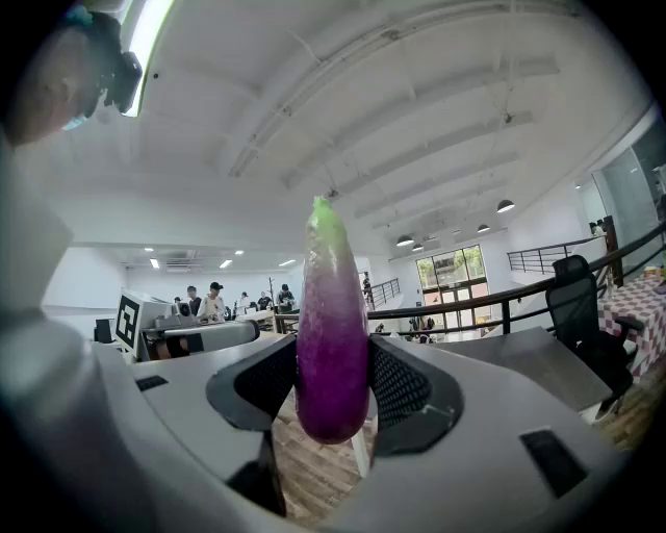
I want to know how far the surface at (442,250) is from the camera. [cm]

It's 614.1 centimeters away.

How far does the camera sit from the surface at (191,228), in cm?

That's 154.4 centimeters.

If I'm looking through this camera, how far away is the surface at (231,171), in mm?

I'd estimate 1902 millimeters.

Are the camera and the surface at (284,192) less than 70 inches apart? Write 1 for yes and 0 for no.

0

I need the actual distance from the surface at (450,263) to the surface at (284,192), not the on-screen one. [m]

Around 7.283 meters.

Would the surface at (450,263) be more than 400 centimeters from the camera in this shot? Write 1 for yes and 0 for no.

1

